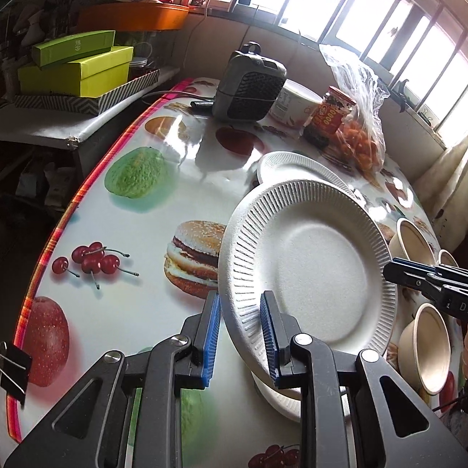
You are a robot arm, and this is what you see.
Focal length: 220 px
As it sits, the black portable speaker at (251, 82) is 13.4 cm tall.
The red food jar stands 12.1 cm high.
